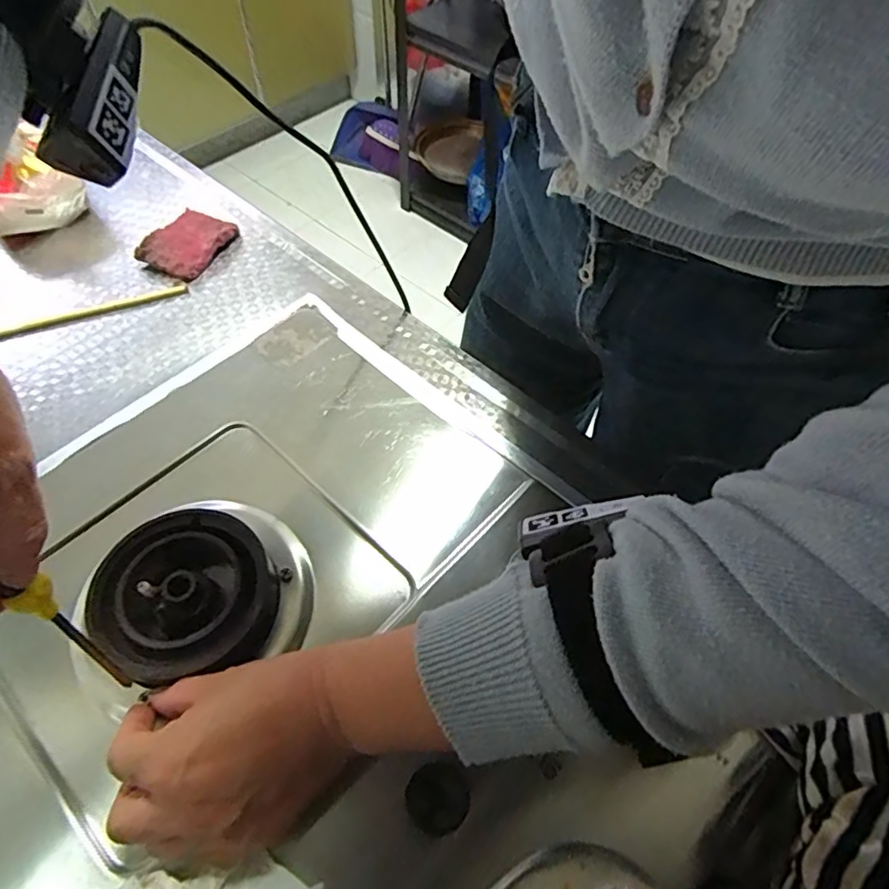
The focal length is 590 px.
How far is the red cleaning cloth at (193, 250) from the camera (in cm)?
55.6
